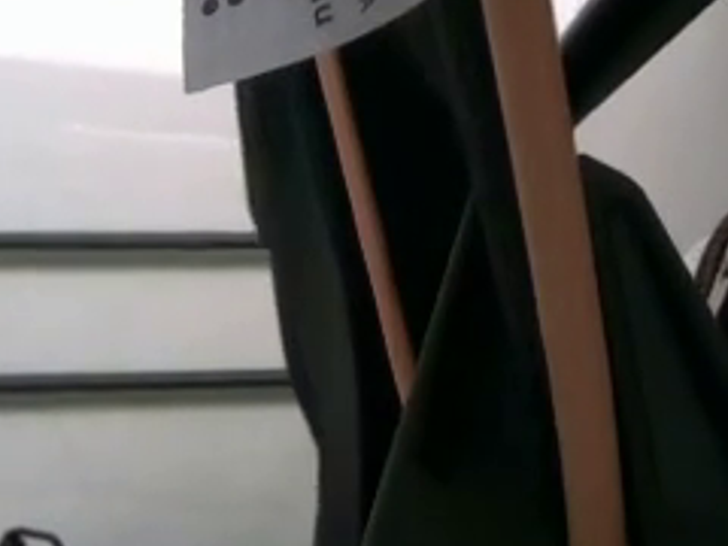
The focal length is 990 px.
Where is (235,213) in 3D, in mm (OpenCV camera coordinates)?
(-127, -61, 1021)

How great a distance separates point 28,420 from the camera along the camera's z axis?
100.3 centimetres

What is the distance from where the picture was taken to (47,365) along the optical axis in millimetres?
1005

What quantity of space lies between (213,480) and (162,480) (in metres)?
0.050

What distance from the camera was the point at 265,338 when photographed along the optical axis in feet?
3.341

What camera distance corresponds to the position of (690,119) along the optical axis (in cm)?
105.4

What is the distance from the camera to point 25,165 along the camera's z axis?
101.2 centimetres

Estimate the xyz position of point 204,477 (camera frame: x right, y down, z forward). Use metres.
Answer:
(-0.153, 0.201, 1.008)

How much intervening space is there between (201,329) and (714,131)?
0.590m

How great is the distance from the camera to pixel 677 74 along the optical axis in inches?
41.72

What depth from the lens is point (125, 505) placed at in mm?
1004

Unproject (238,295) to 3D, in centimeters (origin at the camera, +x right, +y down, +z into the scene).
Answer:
(-12.3, 2.2, 101.6)

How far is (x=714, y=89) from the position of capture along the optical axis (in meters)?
1.056

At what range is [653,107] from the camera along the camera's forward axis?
1.052 metres

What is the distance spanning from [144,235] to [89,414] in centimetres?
18.3
